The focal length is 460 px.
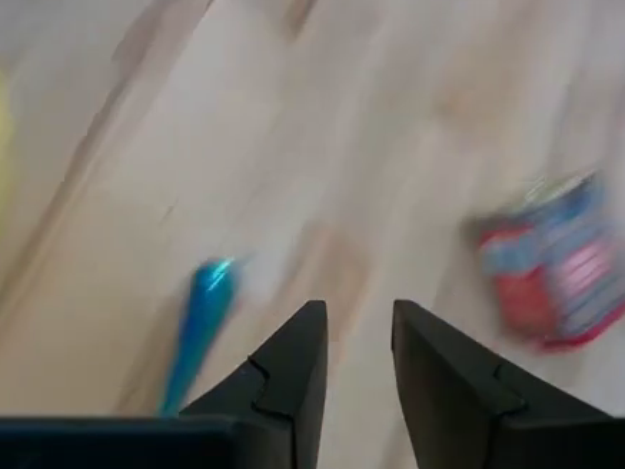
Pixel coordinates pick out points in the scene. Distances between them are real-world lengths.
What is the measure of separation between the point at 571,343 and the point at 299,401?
22.1cm

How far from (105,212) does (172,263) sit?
35 millimetres

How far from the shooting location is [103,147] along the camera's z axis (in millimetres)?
197

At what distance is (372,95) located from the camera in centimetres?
25.5

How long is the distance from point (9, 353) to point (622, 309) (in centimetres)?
29.5

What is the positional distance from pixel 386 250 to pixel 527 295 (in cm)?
7.9

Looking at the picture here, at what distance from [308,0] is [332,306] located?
0.161 metres

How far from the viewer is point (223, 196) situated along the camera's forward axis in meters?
0.215

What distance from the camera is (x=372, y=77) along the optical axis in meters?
0.256

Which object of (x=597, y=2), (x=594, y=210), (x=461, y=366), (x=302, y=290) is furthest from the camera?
(x=597, y=2)

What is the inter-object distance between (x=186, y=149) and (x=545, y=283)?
7.38 inches

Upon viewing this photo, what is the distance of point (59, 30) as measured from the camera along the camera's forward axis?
0.640 ft

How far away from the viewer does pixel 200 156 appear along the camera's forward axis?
0.699ft

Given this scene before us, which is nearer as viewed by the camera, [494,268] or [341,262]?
[341,262]

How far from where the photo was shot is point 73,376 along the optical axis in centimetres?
18.3

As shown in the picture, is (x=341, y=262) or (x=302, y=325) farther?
(x=341, y=262)

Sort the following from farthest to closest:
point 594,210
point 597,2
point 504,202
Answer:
point 597,2 → point 504,202 → point 594,210

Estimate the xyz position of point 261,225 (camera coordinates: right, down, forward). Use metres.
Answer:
(-0.024, -0.004, 0.221)

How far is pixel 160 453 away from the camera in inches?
1.39

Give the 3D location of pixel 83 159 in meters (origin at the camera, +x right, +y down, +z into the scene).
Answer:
(-0.095, -0.031, 0.193)

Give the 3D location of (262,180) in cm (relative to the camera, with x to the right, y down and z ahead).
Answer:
(-2.4, -2.6, 22.4)

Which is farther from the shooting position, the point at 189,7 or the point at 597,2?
the point at 597,2

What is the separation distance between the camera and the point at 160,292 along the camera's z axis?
200mm
